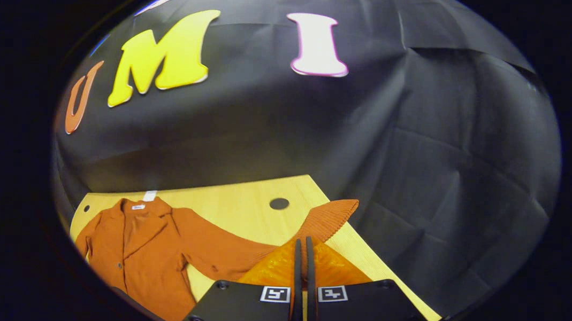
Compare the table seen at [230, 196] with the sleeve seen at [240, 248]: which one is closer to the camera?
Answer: The sleeve.
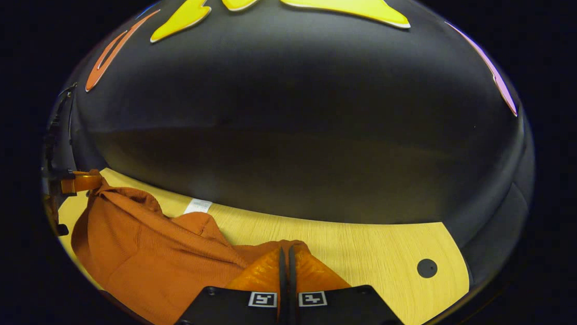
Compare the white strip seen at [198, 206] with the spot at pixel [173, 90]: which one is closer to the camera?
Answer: The spot at pixel [173, 90].
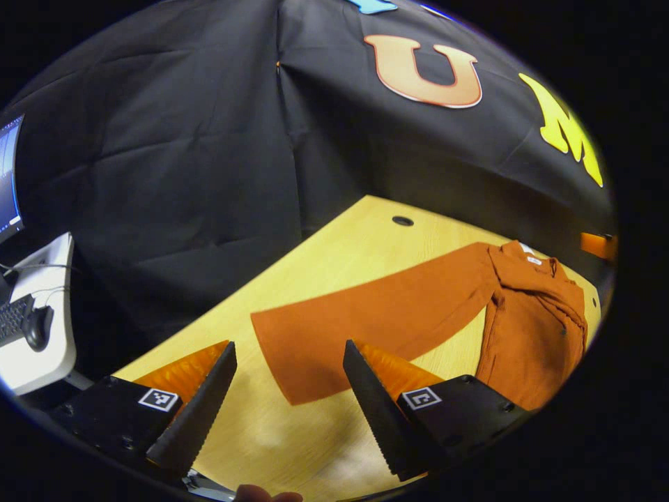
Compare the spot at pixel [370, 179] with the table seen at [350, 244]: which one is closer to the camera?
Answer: The table seen at [350, 244].
